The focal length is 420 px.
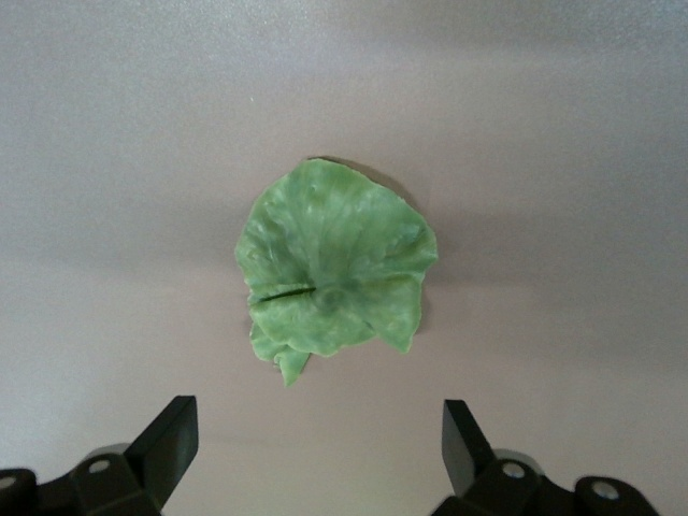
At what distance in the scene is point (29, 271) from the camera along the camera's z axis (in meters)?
0.25

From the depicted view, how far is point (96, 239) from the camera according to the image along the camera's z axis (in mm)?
232

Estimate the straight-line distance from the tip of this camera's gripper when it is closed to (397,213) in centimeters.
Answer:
9.7

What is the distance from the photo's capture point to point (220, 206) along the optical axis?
21.1cm

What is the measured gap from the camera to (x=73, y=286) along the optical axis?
25.4 cm

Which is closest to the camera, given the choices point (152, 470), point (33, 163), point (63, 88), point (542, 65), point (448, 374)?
point (152, 470)

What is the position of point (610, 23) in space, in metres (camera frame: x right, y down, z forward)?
(0.095, -0.087, 0.149)

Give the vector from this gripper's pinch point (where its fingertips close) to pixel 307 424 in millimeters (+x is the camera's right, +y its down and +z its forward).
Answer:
(-18, 54, 135)

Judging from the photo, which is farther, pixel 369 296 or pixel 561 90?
pixel 369 296

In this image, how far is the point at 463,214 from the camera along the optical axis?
197mm

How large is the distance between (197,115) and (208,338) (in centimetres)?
14.0

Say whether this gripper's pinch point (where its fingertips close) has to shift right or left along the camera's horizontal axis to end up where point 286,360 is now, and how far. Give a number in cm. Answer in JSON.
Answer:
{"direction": "left", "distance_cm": 2.7}

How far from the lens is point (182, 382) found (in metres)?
0.29

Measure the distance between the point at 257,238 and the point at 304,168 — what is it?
4.7 centimetres

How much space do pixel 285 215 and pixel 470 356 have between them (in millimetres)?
135

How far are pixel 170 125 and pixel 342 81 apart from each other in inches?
3.25

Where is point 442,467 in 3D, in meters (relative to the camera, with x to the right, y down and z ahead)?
(0.071, 0.152, 0.308)

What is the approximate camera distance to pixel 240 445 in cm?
32.6

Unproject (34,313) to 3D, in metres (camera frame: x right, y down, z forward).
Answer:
(-0.206, 0.033, 0.272)

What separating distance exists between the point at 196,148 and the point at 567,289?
7.72 inches

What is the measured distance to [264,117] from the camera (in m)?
0.18

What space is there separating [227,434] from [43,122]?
241 mm

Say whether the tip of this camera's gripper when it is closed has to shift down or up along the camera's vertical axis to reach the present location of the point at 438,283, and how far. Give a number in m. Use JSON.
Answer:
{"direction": "up", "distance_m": 0.051}

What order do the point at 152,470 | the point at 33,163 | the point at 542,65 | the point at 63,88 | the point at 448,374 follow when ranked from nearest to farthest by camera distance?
1. the point at 152,470
2. the point at 542,65
3. the point at 63,88
4. the point at 33,163
5. the point at 448,374

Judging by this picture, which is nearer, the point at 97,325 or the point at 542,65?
the point at 542,65

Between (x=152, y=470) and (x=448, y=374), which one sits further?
(x=448, y=374)

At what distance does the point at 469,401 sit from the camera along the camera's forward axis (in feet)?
0.87
